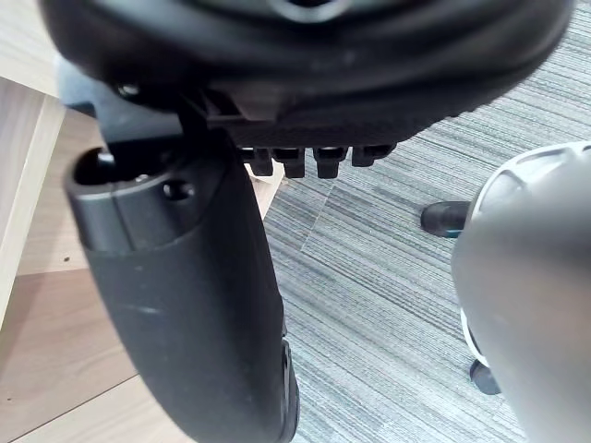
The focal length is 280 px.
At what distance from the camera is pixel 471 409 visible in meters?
0.531

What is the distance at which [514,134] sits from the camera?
518 mm

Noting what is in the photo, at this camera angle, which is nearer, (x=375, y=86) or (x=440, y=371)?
(x=375, y=86)

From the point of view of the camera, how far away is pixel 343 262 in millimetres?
610

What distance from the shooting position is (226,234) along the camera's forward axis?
57 millimetres

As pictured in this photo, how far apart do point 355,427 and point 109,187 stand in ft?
2.363

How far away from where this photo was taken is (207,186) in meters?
0.052

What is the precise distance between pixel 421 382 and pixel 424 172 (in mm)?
423

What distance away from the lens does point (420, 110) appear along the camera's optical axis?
5.6cm

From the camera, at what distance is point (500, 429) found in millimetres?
515

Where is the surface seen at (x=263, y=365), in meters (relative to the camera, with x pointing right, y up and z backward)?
(-0.010, -0.037, -0.073)

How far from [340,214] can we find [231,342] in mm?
560

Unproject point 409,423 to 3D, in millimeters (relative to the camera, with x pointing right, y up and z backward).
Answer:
(219, -404, -563)

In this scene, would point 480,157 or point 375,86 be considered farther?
point 480,157

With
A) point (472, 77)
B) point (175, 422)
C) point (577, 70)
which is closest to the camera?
point (472, 77)

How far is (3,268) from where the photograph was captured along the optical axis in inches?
9.22

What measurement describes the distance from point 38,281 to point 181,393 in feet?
2.318

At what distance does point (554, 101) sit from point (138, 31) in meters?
0.696

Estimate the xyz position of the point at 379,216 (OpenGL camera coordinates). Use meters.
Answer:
(0.165, 0.017, -0.588)

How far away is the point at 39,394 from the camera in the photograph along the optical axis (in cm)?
38.4

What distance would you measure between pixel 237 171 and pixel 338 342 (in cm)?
61.8

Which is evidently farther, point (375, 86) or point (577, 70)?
point (577, 70)

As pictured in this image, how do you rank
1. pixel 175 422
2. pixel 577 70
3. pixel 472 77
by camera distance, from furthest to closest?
1. pixel 577 70
2. pixel 175 422
3. pixel 472 77
